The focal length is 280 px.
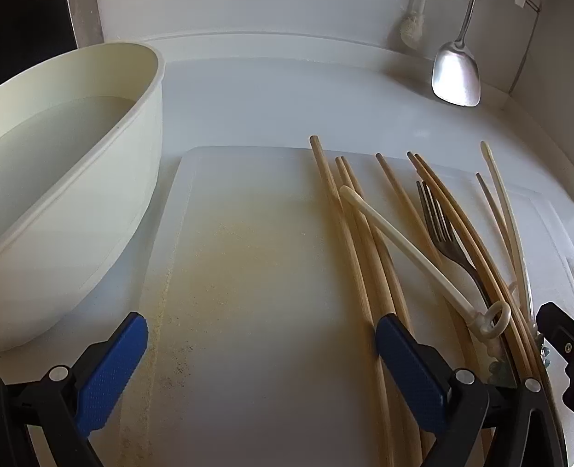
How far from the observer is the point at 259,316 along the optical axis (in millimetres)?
123

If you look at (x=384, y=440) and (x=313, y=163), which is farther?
(x=313, y=163)

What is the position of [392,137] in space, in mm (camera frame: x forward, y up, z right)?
(246, 91, 102)

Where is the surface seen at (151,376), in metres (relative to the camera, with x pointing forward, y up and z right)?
(0.100, -0.062, -0.057)

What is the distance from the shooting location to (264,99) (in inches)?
10.33

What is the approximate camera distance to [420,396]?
0.07 metres

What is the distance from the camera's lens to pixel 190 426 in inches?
3.54

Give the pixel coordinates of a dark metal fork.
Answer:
[443,232]

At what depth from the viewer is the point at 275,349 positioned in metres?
0.12

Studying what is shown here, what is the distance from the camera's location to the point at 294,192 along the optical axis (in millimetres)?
172

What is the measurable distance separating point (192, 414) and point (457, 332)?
134 millimetres

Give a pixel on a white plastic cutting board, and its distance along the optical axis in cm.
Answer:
[261, 296], 12.9 cm

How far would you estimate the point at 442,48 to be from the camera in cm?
29.3

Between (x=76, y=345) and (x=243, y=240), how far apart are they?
0.349 ft

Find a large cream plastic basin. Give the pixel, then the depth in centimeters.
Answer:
(44, 203), 6.6 centimeters

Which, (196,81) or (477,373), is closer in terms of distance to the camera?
(477,373)

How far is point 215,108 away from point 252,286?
7.50 inches

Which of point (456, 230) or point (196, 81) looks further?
point (196, 81)

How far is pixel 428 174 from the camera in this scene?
0.566 ft

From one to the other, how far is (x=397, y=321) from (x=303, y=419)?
0.06 m
